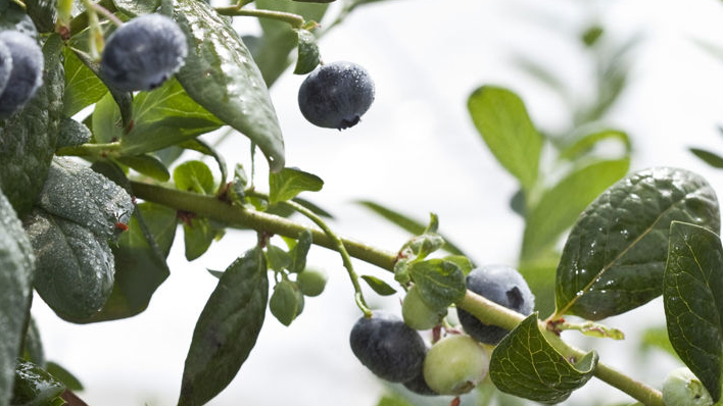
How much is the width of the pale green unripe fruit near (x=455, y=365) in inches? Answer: ~0.5 inches
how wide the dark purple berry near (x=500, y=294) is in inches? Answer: ~0.6 inches
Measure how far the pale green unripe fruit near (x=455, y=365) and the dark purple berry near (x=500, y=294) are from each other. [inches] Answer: ~0.7 inches
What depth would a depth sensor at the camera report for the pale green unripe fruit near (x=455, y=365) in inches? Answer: ~15.6 inches
